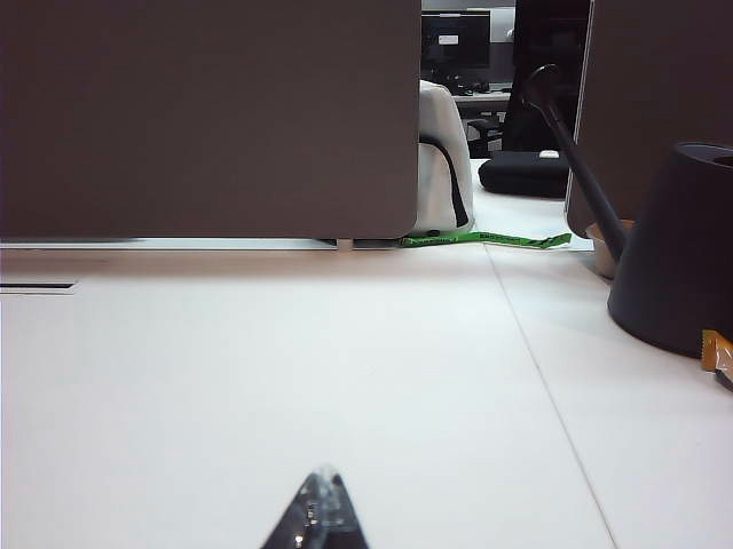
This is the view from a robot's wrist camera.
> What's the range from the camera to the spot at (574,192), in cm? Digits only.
68.2
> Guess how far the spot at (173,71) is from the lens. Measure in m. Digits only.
0.641
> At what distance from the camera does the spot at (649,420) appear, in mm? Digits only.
386
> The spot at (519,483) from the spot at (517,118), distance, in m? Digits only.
3.119
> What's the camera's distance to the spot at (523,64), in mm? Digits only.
3001
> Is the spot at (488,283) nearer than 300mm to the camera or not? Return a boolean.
false
